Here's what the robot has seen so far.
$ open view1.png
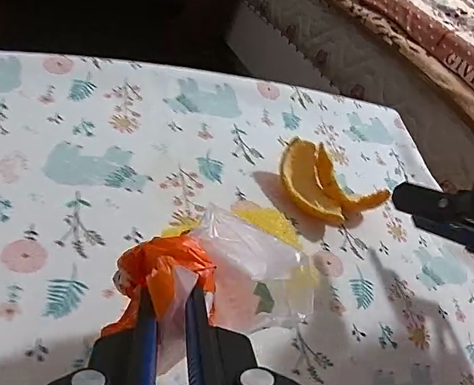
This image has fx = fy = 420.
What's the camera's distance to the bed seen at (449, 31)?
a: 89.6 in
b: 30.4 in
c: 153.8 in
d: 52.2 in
b
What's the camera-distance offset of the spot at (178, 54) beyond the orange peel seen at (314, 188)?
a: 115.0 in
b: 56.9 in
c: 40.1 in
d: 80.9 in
c
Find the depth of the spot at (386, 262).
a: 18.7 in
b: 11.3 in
b
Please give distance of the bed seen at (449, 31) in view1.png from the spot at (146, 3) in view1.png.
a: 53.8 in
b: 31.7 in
b
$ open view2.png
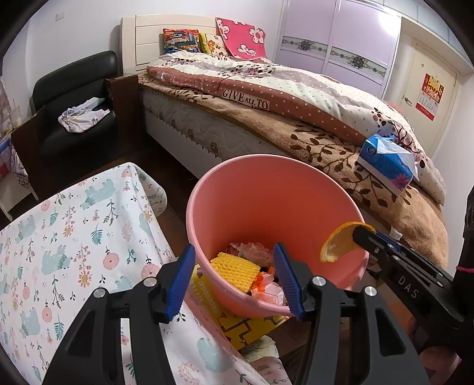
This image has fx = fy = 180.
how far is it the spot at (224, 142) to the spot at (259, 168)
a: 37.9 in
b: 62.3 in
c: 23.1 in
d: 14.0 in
d
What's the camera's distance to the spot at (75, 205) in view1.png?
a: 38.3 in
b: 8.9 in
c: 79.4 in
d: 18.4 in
b
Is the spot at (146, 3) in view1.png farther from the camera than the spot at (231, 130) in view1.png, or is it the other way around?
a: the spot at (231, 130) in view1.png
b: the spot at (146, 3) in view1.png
b
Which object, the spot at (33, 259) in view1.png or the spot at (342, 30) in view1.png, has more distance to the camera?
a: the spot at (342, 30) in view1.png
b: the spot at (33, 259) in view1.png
a
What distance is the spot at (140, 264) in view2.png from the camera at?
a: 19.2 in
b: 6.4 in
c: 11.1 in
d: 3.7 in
b
